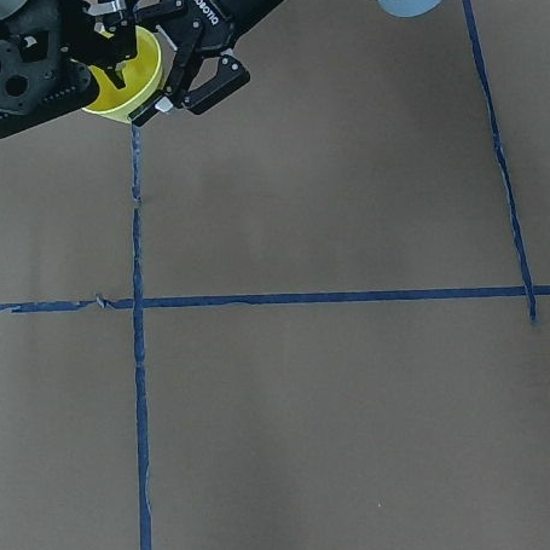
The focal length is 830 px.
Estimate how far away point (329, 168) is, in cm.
91.0
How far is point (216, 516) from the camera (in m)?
0.76
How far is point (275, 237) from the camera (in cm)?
87.3
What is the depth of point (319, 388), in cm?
80.8
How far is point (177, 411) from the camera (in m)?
0.79
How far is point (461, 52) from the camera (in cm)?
97.5
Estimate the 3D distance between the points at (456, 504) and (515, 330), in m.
0.19
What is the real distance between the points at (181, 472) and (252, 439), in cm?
7.2
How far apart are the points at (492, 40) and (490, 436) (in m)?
0.46
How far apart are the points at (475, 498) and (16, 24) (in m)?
0.59
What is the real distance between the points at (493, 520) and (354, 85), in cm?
47.5
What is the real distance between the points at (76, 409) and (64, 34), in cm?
37.3
